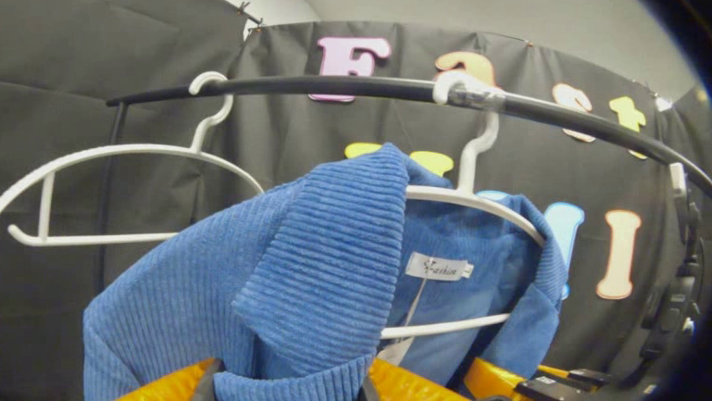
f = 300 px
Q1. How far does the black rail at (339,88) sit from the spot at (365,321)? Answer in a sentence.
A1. The black rail at (339,88) lies at a distance from the spot at (365,321) of about 7 inches.

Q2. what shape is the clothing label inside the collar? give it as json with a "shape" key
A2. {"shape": "rectangle"}

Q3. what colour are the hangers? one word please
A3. white

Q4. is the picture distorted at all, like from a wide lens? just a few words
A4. yes, fisheye-style curving

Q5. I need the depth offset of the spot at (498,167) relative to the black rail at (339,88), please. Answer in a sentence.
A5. The offset in depth of the spot at (498,167) relative to the black rail at (339,88) is 22 inches.

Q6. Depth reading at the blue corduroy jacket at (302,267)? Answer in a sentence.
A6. By my estimate, the blue corduroy jacket at (302,267) is 5 inches from the camera.

